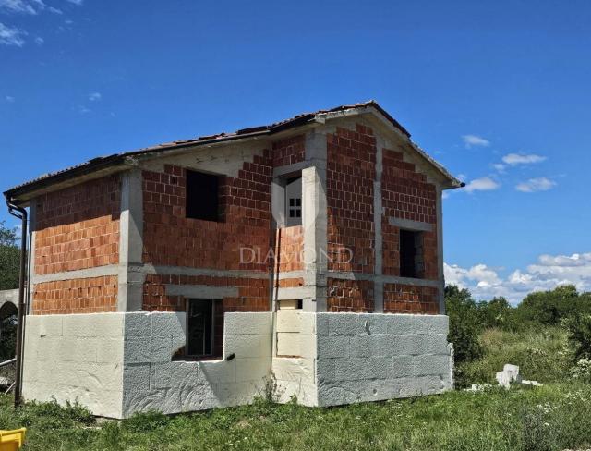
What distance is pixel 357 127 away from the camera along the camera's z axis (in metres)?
14.0

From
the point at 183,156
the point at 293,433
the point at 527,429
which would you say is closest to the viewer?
the point at 527,429

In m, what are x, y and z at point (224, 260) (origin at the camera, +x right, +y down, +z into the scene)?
(-1.36, 0.67, 12.84)

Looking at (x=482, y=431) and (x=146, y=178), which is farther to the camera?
(x=146, y=178)

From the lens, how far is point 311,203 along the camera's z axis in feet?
42.4

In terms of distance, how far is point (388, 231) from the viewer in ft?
47.0

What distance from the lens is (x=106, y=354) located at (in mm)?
11656

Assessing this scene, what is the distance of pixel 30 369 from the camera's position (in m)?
13.8

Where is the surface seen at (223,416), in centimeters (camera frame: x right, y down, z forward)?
(-126, 335, 1166)

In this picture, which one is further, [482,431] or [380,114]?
[380,114]

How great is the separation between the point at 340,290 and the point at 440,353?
133 inches

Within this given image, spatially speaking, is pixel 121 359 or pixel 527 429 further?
pixel 121 359

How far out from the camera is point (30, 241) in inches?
583

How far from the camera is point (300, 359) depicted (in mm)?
12562

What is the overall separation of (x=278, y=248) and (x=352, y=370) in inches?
111

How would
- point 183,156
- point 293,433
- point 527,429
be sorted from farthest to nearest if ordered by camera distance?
point 183,156, point 293,433, point 527,429

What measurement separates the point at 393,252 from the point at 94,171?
20.9ft

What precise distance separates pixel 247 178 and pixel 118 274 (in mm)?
3308

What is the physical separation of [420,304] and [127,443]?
7332 millimetres

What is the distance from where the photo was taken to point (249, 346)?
12.9 meters

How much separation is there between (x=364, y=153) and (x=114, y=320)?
6131mm

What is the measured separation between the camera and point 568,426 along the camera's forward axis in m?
9.27

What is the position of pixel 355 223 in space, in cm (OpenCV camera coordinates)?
(122, -5, 1361)
